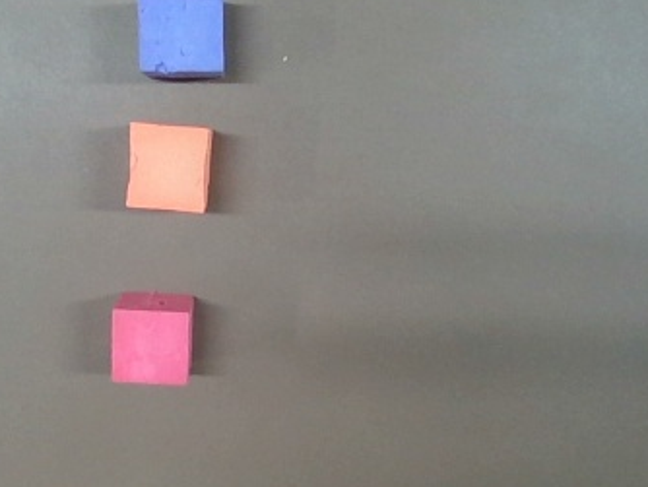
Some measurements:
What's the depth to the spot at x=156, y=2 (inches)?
20.8
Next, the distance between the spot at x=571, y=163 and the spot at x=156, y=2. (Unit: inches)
14.0
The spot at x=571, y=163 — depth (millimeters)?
648
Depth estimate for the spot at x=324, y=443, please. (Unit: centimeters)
65.8
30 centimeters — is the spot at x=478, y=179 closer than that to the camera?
no
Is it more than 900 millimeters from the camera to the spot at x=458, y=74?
no
